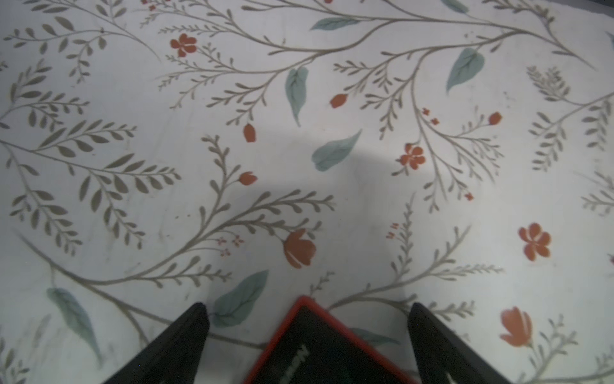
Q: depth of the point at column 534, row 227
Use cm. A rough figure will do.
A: 11 centimeters
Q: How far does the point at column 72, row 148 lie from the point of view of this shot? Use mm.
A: 113 millimeters
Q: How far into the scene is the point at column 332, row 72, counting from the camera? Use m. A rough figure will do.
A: 0.12 meters
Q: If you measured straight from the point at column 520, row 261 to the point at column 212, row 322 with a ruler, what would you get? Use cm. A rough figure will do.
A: 15 centimeters
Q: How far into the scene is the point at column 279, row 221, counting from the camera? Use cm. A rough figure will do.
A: 11 centimeters
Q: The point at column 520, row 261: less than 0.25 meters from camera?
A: yes
